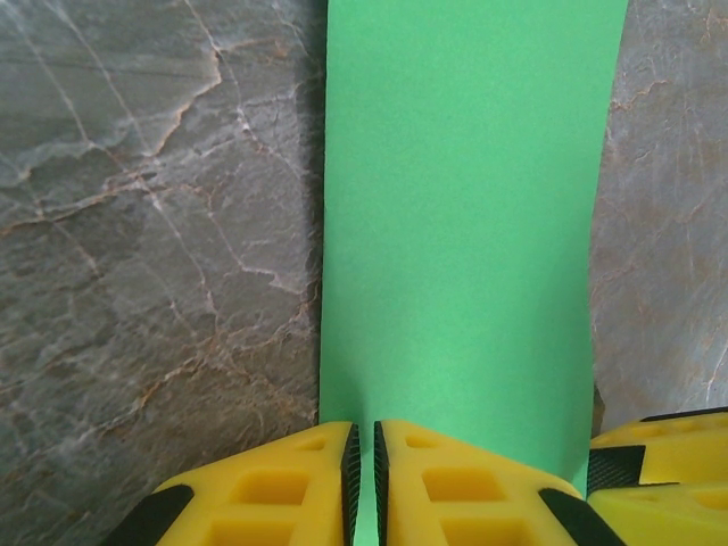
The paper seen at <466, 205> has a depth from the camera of 103 mm.
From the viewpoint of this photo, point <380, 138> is 86 mm away.
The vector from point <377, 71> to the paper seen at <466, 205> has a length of 36 mm.
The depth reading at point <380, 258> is 91 mm.
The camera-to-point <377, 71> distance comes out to 84 mm.
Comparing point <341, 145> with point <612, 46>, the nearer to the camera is point <341, 145>.
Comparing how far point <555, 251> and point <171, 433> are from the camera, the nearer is point <171, 433>.
